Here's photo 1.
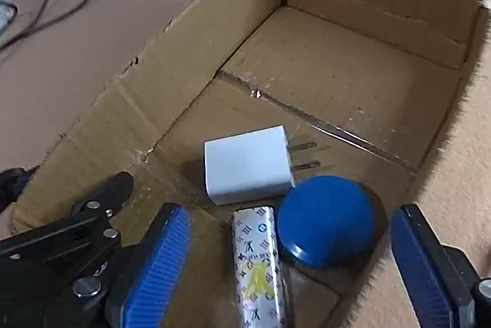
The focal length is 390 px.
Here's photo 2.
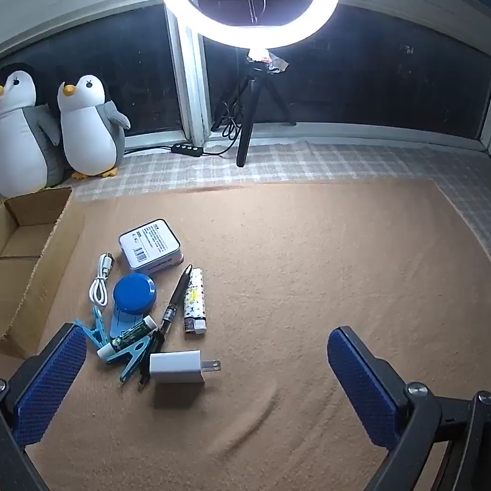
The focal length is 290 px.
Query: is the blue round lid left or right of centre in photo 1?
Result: Right
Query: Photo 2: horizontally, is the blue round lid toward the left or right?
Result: Left
